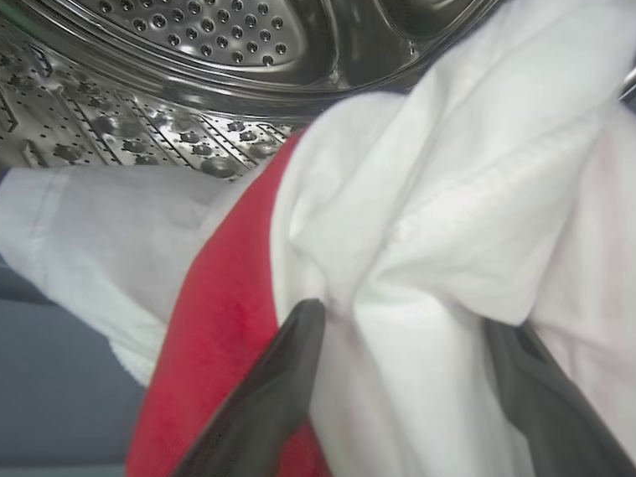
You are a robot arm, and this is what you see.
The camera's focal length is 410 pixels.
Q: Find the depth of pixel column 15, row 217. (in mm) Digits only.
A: 148
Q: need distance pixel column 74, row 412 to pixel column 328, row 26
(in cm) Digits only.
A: 34.3
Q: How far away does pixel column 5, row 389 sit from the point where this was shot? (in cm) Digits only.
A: 12.4
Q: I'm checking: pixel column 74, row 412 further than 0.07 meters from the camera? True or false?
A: true
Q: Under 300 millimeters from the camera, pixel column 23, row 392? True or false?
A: true
